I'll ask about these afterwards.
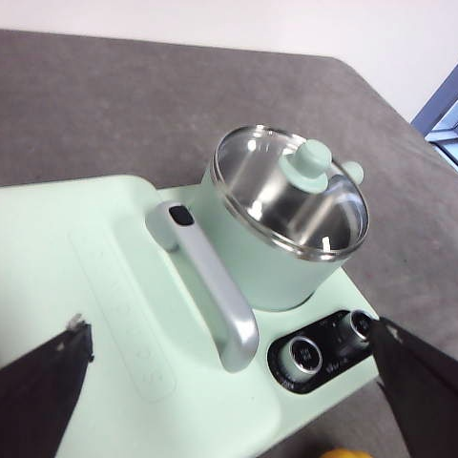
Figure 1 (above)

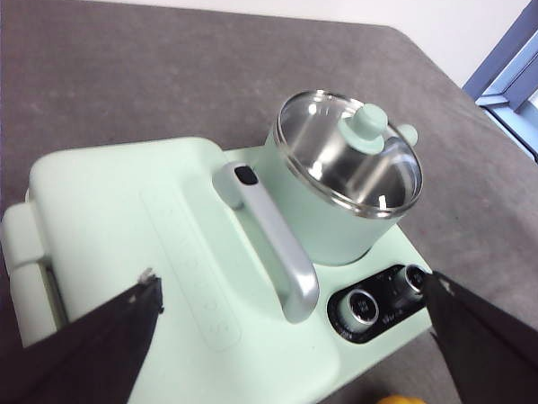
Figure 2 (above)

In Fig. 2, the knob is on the right.
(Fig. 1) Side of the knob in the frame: right.
